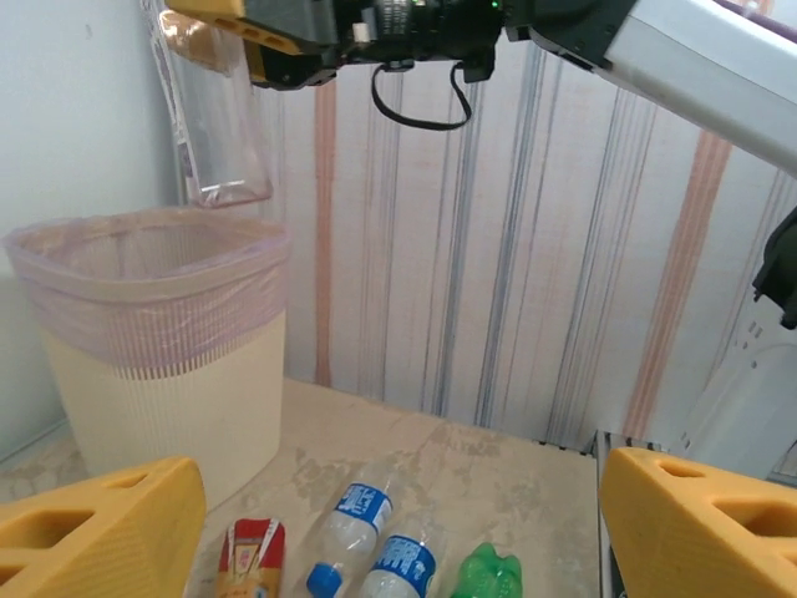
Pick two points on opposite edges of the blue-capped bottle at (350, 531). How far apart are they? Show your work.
True size ~ 5.7 cm
Opposite edges: (326, 519), (377, 544)
Apparent size = sqrt((377 - 326)**2 + (544 - 519)**2) = 57 px
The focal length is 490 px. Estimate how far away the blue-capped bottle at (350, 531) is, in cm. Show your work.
Distance = focal length * true size / apparent size = 490 * 5.7 / 57 = 49.0 cm
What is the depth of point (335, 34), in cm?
24.3
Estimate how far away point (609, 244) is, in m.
0.66
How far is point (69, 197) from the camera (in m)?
0.71
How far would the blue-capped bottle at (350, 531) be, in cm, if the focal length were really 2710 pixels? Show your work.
Distance = focal length * true size / apparent size = 2710 * 5.7 / 57 = 271.0 cm
